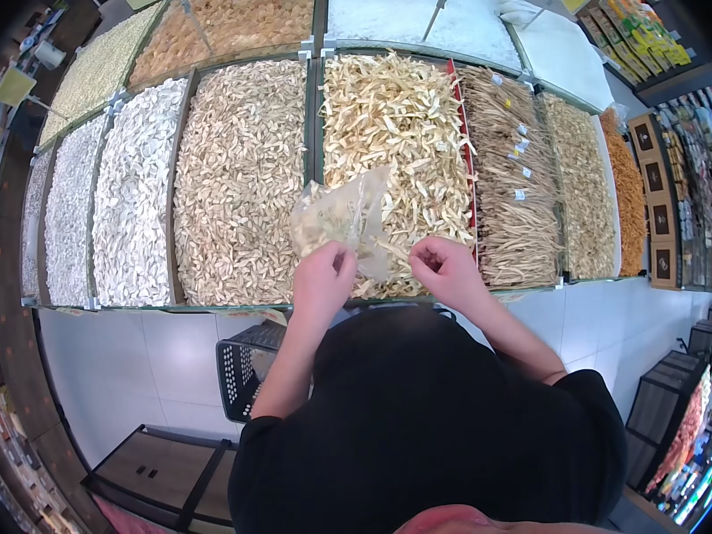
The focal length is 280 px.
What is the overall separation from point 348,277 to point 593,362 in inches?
106.91

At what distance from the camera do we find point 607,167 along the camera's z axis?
27.84 inches

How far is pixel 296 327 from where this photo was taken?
14.92 inches

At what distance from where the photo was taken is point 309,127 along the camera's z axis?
0.692 metres

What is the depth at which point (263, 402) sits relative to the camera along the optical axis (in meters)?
0.386

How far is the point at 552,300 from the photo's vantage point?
1.601 m

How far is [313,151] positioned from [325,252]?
441mm

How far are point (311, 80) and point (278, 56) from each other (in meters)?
0.147

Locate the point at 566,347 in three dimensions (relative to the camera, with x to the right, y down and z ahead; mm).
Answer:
(1724, 634, 1687)

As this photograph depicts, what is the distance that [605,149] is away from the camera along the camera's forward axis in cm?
69.2

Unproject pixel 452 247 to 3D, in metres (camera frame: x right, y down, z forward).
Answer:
(0.129, -0.026, 0.351)

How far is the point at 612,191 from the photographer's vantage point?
720 millimetres

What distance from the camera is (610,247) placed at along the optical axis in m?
0.737

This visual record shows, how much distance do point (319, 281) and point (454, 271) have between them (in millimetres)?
181

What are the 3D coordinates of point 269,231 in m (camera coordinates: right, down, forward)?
(-0.200, -0.083, 0.613)

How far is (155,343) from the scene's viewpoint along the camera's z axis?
4.405 ft

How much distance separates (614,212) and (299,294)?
1.235 meters
